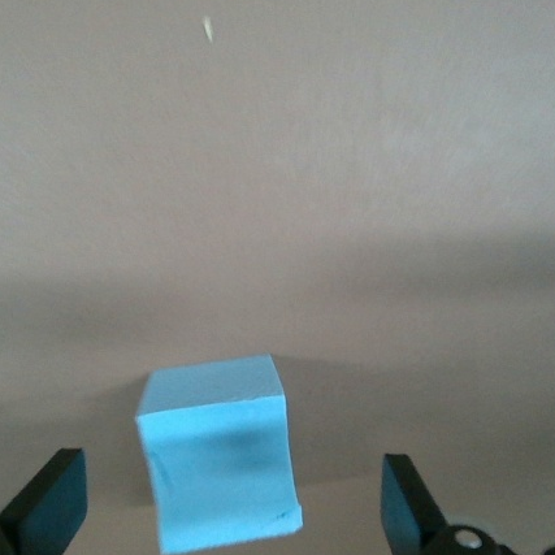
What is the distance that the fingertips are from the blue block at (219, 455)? 3 centimeters
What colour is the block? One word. Blue
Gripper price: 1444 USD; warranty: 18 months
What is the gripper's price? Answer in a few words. 1444 USD
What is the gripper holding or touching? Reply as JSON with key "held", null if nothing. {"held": null}
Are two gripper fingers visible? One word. Yes
